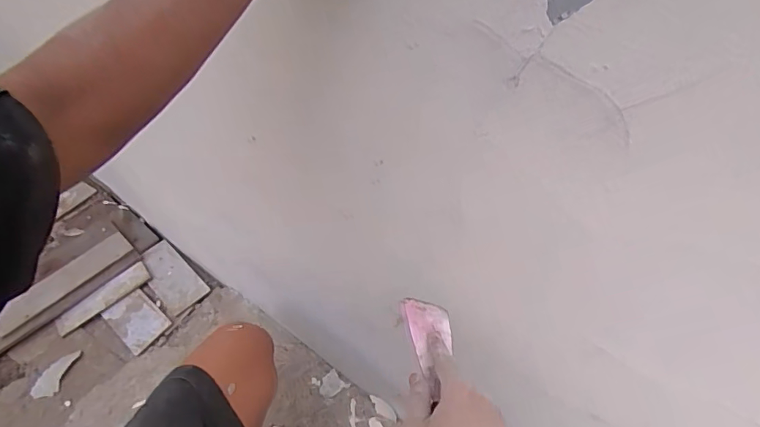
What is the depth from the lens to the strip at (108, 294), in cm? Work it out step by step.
Edge pixels: (57, 328), (147, 269)
True span across the line of sight ≈ 22.3 cm
Span in the image = √((147 − 57)² + (328 − 269)²) = 108 px
Focal length ≈ 460 px
Distance from the camera = focal length × true span ÷ span in the image = 460 × 22.3 ÷ 108 = 95.0 cm
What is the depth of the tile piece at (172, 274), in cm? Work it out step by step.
Edge pixels: (149, 248), (192, 305)
True span across the line of sight ≈ 15.0 cm
Span in the image = √((192 − 149)² + (305 − 248)²) = 71 px
Distance from the camera = focal length × true span ÷ span in the image = 460 × 15.0 ÷ 71 = 97.2 cm
